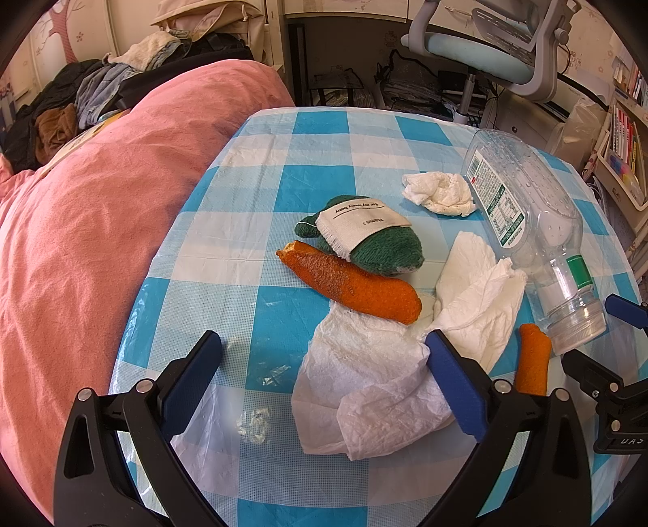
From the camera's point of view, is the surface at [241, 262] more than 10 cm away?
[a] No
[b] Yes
b

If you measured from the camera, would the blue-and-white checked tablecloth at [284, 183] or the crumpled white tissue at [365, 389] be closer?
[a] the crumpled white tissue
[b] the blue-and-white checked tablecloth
a

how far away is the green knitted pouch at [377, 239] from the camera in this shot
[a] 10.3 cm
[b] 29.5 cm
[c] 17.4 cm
a

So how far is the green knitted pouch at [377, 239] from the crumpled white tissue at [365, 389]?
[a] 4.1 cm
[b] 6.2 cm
b

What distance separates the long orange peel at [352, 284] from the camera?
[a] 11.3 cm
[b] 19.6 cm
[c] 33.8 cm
a

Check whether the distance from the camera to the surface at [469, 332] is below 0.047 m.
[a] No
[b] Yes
a

